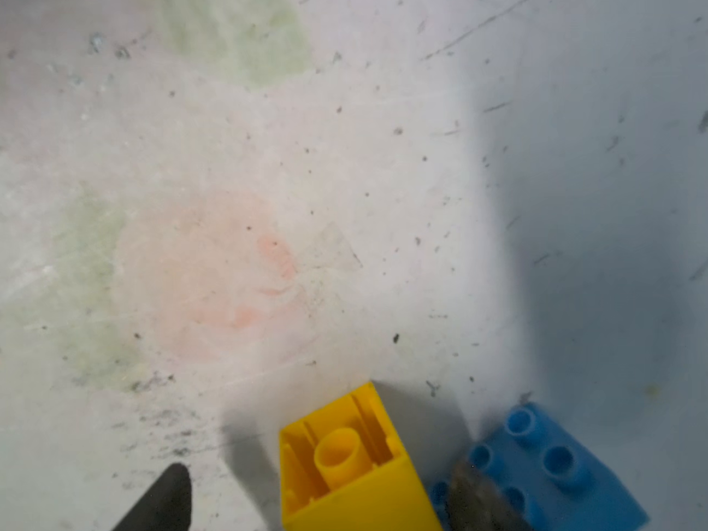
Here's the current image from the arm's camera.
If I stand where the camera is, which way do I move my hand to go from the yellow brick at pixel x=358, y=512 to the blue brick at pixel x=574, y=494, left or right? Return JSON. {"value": "right"}
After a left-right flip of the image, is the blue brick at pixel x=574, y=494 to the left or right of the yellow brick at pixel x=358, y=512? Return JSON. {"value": "left"}
